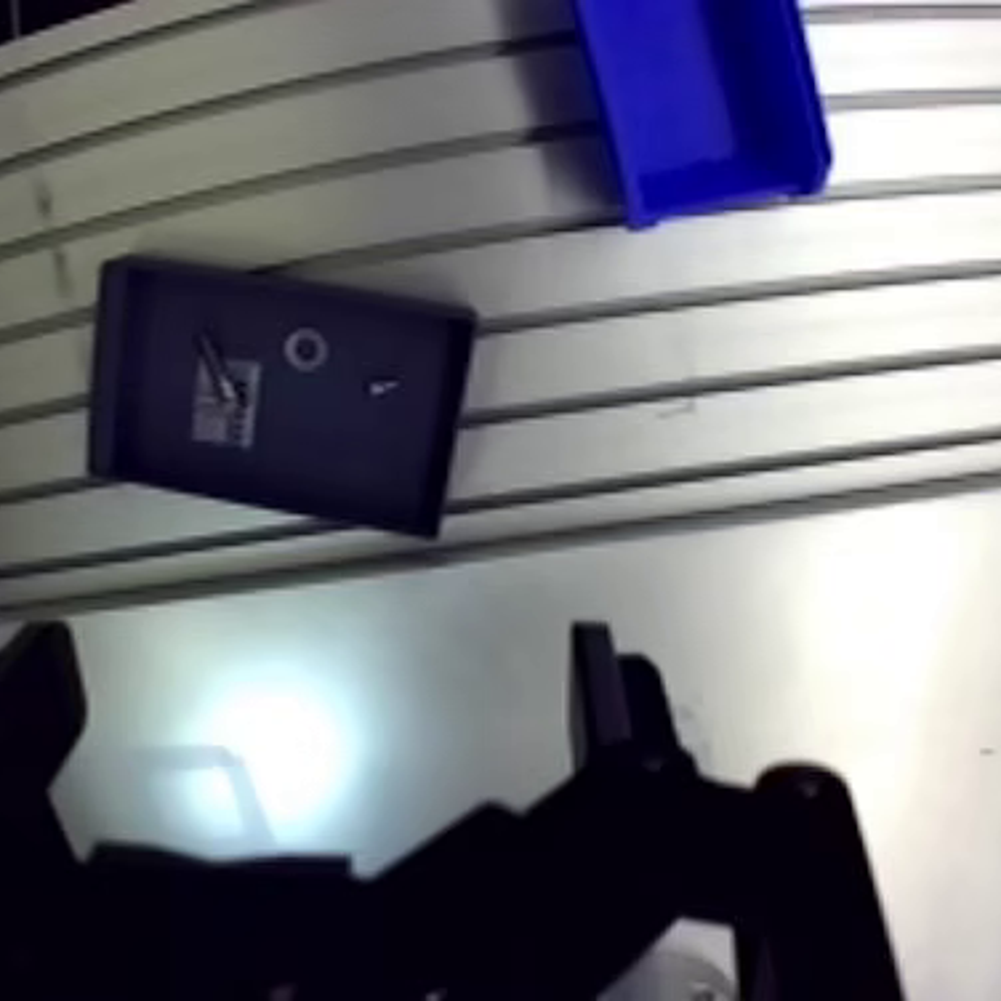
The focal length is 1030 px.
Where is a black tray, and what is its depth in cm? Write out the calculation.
Pixel: (278, 384)
Edge pixels: (95, 364), (455, 424)
Span in pixels = sqrt((455 - 95)^2 + (424 - 364)^2) = 365 px
Physical span: about 20.6 cm
Distance = focal length * physical span / span in pixels = 1030 * 20.6 / 365 = 58.1 cm
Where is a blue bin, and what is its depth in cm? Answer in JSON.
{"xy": [701, 59], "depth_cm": 49.0}
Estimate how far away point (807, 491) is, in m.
0.577
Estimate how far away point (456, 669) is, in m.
0.613
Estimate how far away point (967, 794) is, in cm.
63.3
